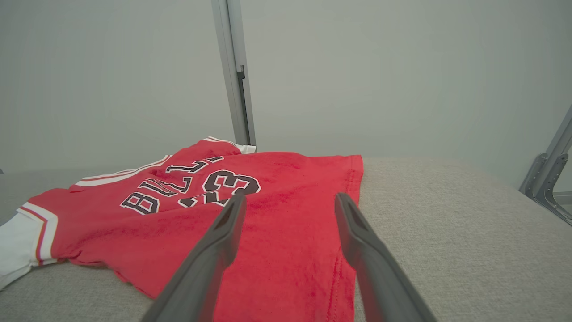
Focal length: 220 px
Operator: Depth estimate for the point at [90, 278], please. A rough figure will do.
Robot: 0.19 meters
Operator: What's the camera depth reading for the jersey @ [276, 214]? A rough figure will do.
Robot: 0.24 meters
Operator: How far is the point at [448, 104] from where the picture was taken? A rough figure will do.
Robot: 0.64 meters
